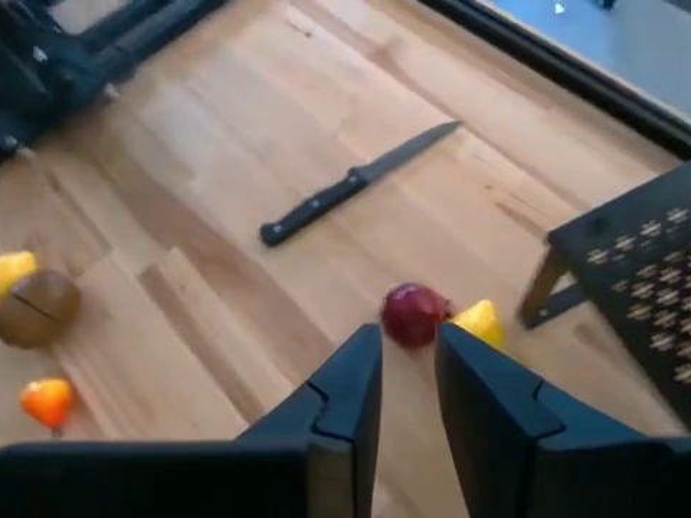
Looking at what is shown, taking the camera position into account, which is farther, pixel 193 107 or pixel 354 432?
pixel 193 107

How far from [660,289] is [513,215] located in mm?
185

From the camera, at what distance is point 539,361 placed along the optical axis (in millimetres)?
340

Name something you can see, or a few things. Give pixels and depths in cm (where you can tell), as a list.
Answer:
- yellow fruit (480,324)
- red fruit (415,315): 32.9 cm

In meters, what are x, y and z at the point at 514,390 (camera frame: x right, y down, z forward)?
(0.026, 0.020, 0.069)

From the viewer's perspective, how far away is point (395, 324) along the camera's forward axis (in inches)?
13.21

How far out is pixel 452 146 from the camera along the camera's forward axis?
1.395 ft

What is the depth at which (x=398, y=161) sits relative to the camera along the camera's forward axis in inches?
16.73

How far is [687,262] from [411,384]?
0.200 metres

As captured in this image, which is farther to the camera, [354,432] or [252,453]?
[354,432]

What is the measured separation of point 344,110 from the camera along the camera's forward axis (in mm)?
461

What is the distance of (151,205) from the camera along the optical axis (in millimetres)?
451

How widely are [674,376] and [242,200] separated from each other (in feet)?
1.167

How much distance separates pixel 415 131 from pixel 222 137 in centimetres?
19.2

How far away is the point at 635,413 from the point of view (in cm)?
31.6

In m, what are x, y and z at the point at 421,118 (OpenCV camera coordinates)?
(0.073, -0.135, 0.443)

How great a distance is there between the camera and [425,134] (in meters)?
0.433

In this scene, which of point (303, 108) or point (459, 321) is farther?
point (303, 108)
